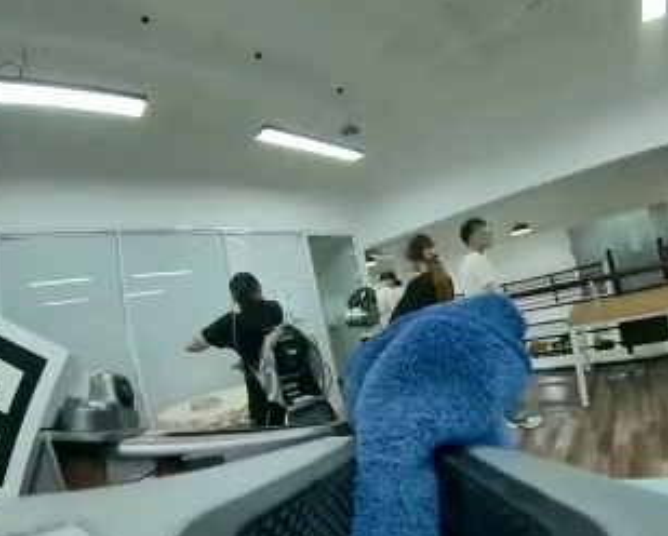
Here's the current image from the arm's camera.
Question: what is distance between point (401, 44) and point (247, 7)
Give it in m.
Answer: 1.47 m

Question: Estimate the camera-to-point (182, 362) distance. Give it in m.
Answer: 2.93 m

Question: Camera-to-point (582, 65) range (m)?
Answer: 2.53 m

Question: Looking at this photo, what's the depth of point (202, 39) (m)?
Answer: 2.45 m

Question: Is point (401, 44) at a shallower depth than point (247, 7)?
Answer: no

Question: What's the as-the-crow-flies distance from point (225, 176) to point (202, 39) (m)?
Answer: 1.51 m

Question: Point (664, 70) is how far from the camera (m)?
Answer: 1.92 m

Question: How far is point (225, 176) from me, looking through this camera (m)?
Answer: 3.69 m

